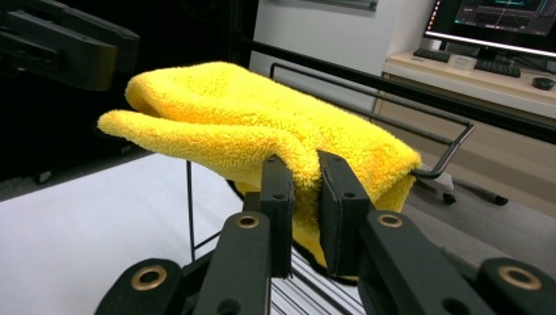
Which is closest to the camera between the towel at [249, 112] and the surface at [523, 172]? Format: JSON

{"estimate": "towel at [249, 112]"}

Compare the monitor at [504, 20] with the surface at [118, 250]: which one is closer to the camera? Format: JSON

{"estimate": "surface at [118, 250]"}

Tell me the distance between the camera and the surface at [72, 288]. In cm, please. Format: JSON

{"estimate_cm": 33.2}

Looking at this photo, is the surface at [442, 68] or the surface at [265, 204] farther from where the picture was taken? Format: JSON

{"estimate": "surface at [442, 68]"}

